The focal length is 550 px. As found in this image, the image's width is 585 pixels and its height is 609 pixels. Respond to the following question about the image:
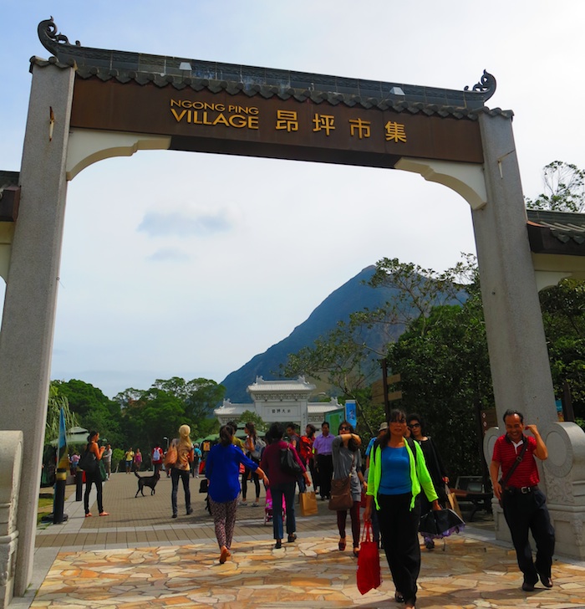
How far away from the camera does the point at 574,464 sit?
6.16m

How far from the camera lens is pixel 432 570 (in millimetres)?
5770

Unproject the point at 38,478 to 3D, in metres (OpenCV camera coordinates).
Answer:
(-2.64, 1.80, 5.68)

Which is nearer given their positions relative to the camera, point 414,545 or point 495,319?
point 414,545

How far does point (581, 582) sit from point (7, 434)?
5531mm

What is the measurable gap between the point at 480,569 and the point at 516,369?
8.47 ft

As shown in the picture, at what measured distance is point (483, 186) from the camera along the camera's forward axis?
7910mm

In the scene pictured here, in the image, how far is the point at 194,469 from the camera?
26.8m

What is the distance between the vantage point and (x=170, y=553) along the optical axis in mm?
7031

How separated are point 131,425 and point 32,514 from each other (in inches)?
2118

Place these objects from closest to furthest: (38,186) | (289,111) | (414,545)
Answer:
(414,545) < (38,186) < (289,111)

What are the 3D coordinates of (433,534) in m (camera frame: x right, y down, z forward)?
(1.72, 2.81, 6.69)

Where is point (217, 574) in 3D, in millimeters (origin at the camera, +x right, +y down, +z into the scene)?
(-796, 2868, 5820)

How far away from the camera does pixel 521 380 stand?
7121mm

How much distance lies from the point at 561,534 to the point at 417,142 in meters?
5.31

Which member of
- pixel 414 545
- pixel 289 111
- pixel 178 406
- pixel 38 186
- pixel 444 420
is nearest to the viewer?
pixel 414 545

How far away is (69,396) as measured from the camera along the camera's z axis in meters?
56.5

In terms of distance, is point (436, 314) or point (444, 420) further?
point (436, 314)

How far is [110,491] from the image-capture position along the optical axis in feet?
63.1

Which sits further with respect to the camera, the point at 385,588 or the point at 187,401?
the point at 187,401

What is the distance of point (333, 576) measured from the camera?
556 centimetres

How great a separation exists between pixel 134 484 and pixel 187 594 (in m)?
19.1

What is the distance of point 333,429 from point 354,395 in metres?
12.4
